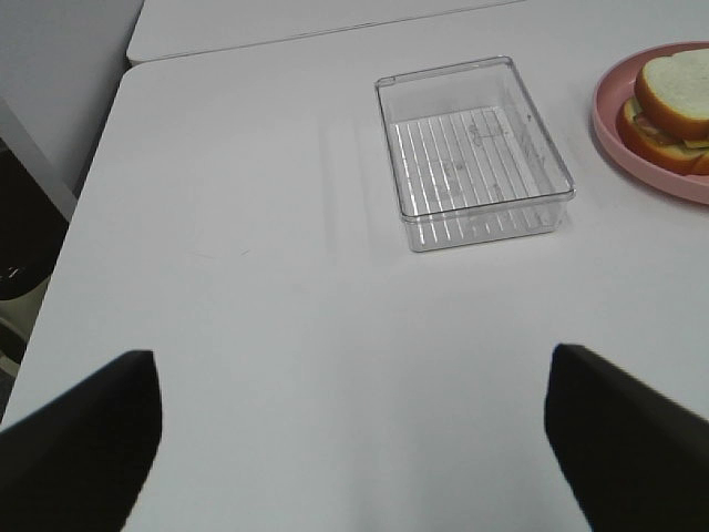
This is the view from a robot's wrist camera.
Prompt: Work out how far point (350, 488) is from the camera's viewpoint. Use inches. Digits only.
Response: 13.2

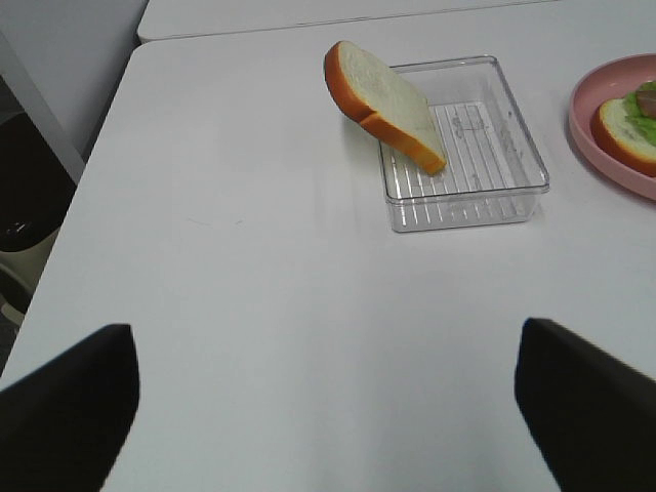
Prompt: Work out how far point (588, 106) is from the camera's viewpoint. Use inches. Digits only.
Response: 20.4

